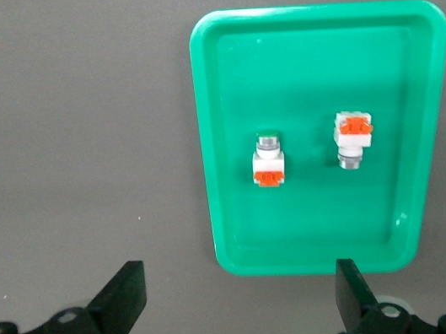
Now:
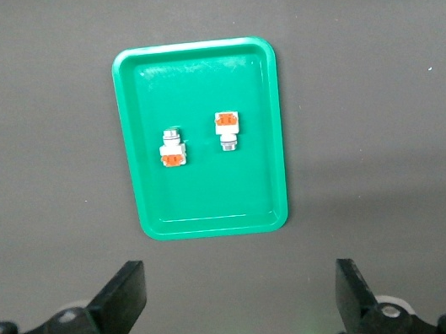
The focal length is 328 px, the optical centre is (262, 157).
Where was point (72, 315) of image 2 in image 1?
on the gripper
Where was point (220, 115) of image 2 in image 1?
[348, 119]
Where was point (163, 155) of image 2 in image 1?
[256, 171]
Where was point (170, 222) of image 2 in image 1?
[252, 252]
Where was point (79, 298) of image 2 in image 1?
hidden
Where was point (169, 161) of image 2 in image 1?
[264, 180]
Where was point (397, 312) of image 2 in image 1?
on the gripper
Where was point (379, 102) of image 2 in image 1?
out of view
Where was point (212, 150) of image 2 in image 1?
[320, 163]
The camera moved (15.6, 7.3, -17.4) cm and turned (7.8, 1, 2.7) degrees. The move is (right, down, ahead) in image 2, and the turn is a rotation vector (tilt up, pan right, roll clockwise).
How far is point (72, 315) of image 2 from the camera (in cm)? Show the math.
Same point in image 1: it moves with the camera, so can't triangulate
Depth by eye ≈ 10.6 cm
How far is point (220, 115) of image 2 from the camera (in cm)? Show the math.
Same point in image 1: (348, 119)
Lens distortion: small
Without the rotation = (348, 119) rotated by (-7.8, -1, -2.7) degrees = (340, 160)
Shift in x = 340 - 220 = 120 px
Pixels from centre = 340 - 262 = 78 px
Depth = (focal length * move right - pixels from centre * move ahead) / shift = (328 * 15.6 - 78 * (-17.4)) / 120 = (5116.8 - (-1357.2)) / 120 = 6474 / 120 = 54.0 cm
